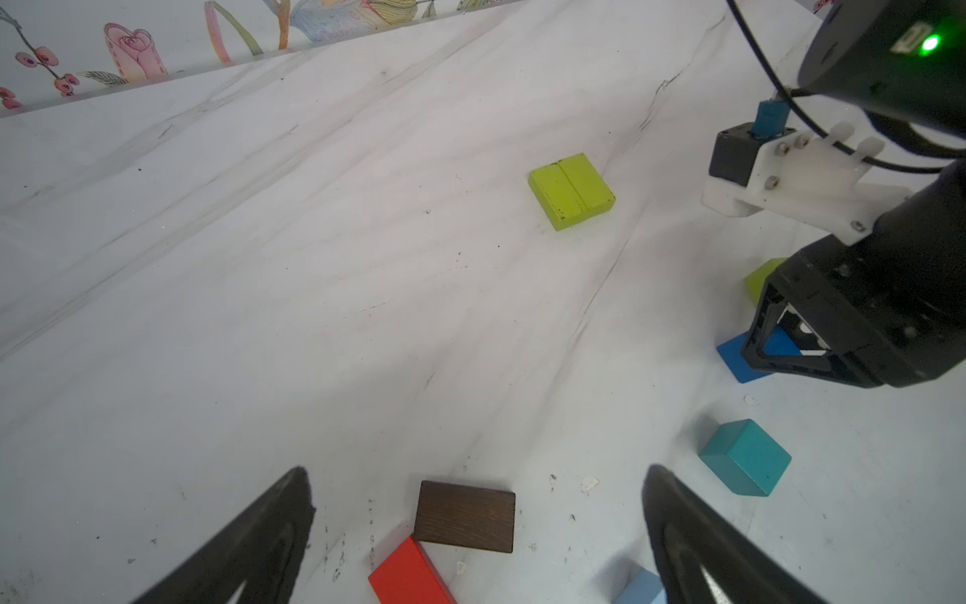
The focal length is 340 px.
lateral offset of the teal cube located at (742, 454) from the gripper fingers? 165 millimetres to the right
40 millimetres forward along the gripper axis — would that still leave it short of the teal cube located at (742, 454)? yes
